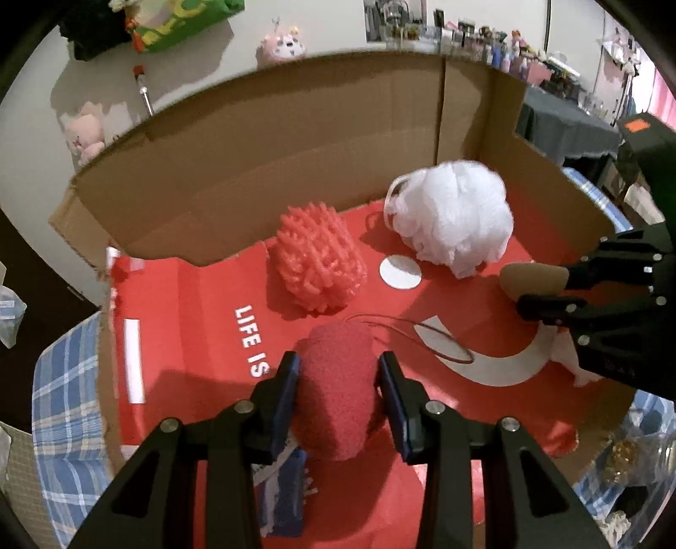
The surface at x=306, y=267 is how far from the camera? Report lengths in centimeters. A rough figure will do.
14
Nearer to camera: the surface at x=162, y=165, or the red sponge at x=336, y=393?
red sponge at x=336, y=393
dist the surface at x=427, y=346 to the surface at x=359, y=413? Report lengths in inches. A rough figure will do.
3
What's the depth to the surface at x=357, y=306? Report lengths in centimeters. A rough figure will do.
18
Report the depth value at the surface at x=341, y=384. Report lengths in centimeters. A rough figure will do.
10
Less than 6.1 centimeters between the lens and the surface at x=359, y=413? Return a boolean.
False
